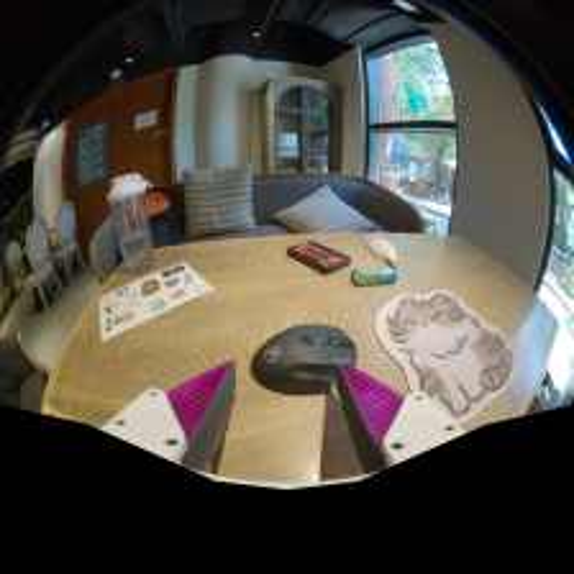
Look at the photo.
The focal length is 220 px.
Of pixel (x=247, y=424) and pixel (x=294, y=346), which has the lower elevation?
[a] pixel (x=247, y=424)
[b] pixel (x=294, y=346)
[a]
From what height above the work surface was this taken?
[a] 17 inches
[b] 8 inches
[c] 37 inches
[b]
